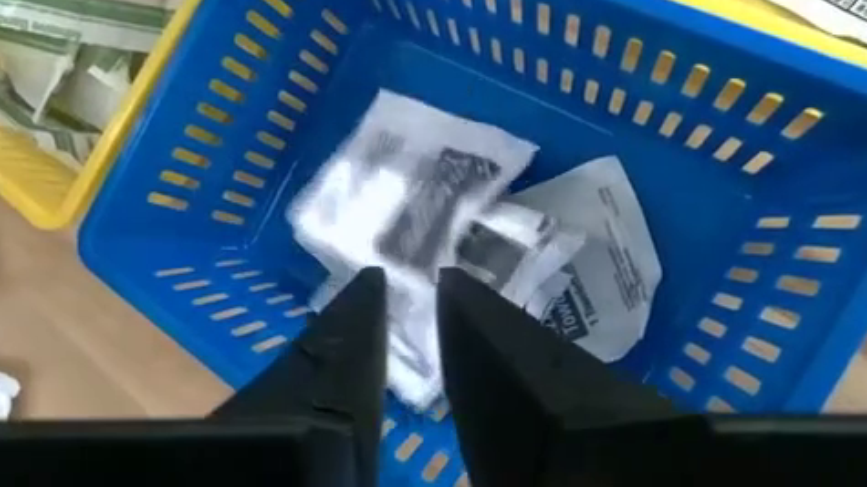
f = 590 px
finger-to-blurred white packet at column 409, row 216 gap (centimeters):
5.0
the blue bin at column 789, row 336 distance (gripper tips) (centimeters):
7.0
